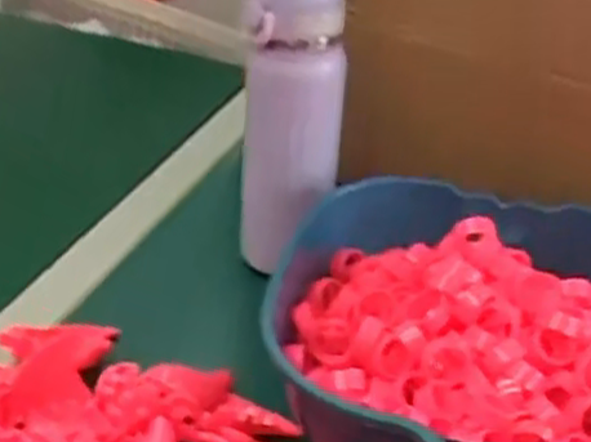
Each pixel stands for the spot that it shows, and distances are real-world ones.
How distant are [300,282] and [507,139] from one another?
1.133 feet

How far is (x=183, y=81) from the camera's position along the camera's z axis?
109.3cm

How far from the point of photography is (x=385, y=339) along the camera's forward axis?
535mm

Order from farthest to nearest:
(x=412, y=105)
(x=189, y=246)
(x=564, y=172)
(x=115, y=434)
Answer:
(x=564, y=172), (x=412, y=105), (x=189, y=246), (x=115, y=434)

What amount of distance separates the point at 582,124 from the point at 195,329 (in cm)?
38.4

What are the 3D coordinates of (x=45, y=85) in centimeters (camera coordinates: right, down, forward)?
(-30.5, -16.5, 115.2)

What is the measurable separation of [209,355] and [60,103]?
0.504 m

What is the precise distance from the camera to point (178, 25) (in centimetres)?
195.6

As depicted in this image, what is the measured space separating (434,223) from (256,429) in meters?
0.206

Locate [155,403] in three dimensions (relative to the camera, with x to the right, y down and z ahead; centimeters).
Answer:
(-7.7, 10.0, 50.9)

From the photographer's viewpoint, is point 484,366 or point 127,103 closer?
point 484,366

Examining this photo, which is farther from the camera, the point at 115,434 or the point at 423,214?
the point at 423,214

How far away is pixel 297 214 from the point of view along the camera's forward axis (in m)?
0.661

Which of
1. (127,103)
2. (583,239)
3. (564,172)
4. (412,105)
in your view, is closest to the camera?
(583,239)

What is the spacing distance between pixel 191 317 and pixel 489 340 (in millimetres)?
310

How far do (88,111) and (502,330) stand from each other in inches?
30.04

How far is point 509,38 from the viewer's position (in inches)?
27.20

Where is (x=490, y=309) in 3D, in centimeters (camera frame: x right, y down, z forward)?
(11.2, 5.1, 53.7)

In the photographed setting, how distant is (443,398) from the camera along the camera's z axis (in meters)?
0.499

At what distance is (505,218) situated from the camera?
0.639 meters

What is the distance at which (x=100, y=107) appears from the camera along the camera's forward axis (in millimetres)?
1159

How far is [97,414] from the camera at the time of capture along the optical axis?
519mm
